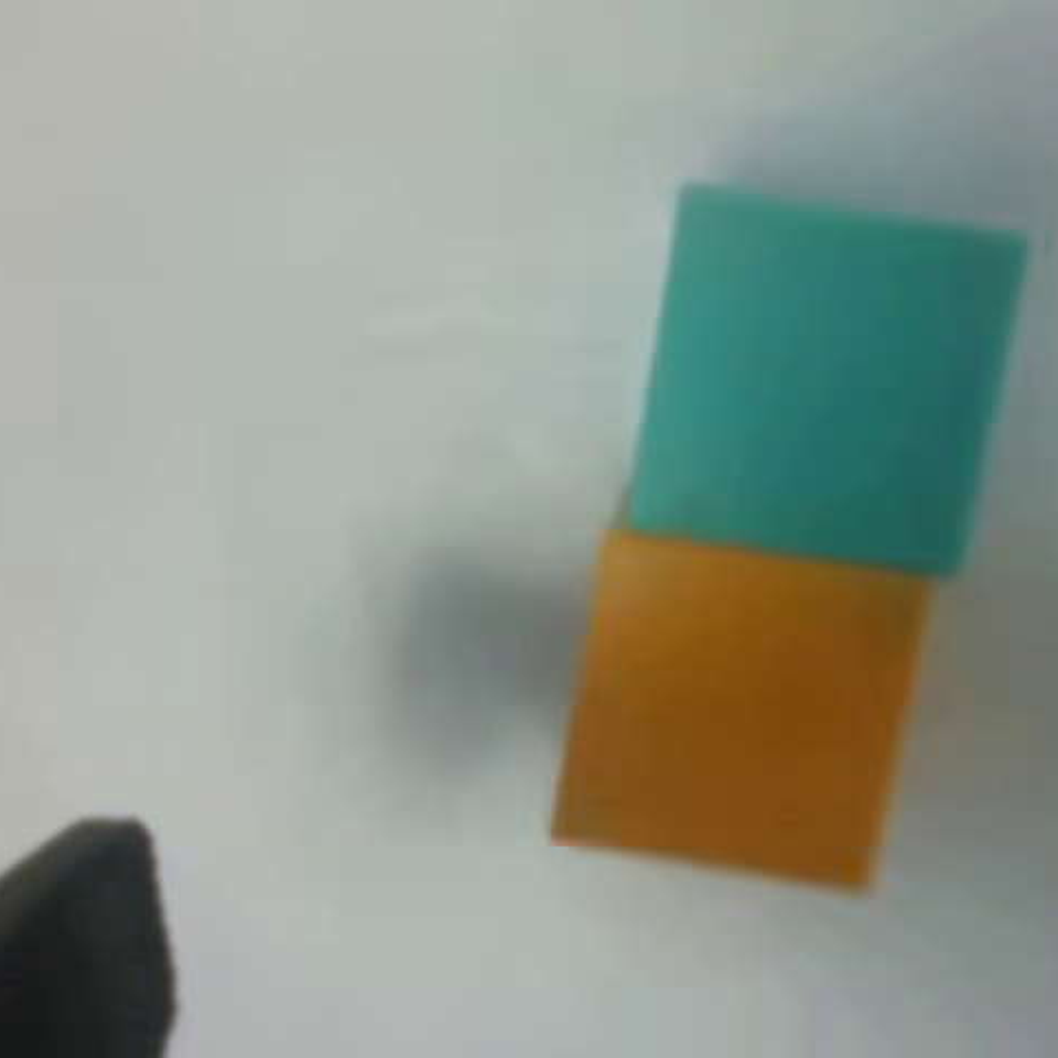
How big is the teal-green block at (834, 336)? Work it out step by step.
Real size: about 3.8 cm
Opposite edges: (800, 554), (853, 215)
Size in the image = sqrt((853 - 800)^2 + (554 - 215)^2) = 343 px
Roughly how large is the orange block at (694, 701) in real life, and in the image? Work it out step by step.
Real size: about 3.7 cm
Opposite edges: (582, 684), (900, 734)
Size in the image = sqrt((900 - 582)^2 + (734 - 684)^2) = 322 px
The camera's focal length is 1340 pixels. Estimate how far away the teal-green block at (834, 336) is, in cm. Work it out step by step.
Depth = focal length * real size / size in the image = 1340 * 3.8 / 343 = 14.8 cm
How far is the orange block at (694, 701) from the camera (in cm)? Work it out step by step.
Depth = focal length * real size / size in the image = 1340 * 3.7 / 322 = 15.4 cm
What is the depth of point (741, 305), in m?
0.148
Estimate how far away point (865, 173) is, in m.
0.183
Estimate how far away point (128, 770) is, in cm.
19.8
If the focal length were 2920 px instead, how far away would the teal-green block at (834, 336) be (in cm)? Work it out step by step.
Depth = focal length * real size / size in the image = 2920 * 3.8 / 343 = 32.3 cm
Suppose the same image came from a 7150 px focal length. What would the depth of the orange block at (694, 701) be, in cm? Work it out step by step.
Depth = focal length * real size / size in the image = 7150 * 3.7 / 322 = 82.2 cm
